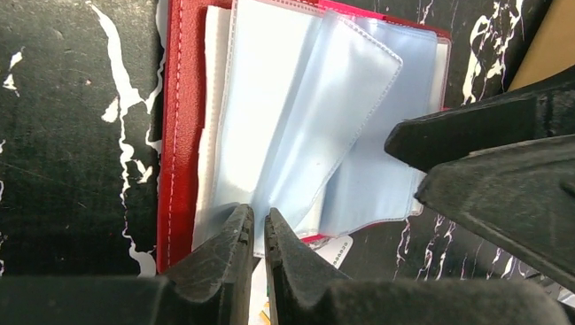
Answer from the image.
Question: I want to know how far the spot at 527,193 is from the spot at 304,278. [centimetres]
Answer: 6.9 cm.

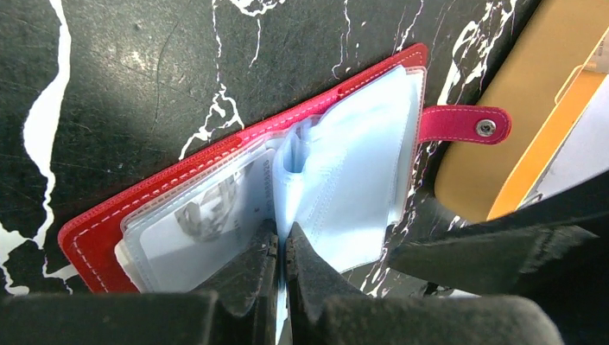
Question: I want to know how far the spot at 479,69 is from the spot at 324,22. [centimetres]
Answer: 14.8 cm.

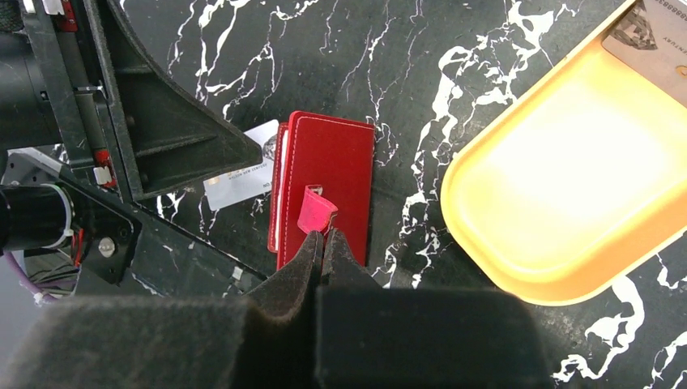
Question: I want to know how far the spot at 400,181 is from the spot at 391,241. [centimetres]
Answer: 4.3 cm.

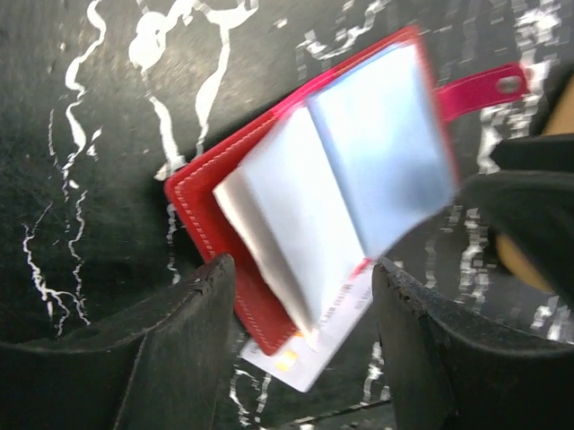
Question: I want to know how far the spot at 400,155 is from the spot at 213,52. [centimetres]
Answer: 10.8 cm.

